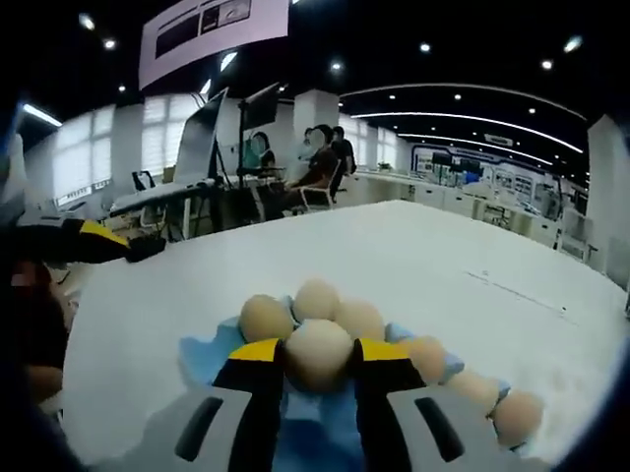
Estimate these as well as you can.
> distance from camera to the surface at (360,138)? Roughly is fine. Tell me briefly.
I'd estimate 541 centimeters.
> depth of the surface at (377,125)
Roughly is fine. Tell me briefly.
It's about 534 centimeters away.
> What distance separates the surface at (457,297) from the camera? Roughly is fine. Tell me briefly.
Estimated at 23 centimeters.
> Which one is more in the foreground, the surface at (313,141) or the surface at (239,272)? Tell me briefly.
The surface at (239,272), it seems.
